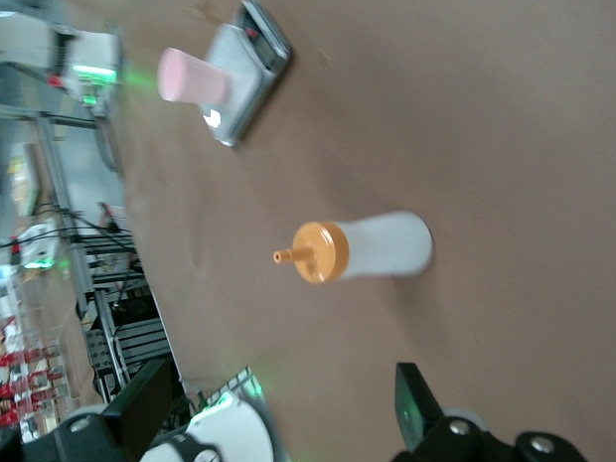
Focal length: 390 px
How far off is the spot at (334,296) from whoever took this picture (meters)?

~0.534 meters

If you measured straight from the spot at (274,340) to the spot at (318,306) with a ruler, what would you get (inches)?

~4.8 inches

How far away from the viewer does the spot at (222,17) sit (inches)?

~27.6 inches

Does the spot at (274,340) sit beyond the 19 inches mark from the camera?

yes

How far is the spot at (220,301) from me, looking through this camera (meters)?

~0.739 meters

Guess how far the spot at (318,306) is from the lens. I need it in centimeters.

~55.5 centimeters

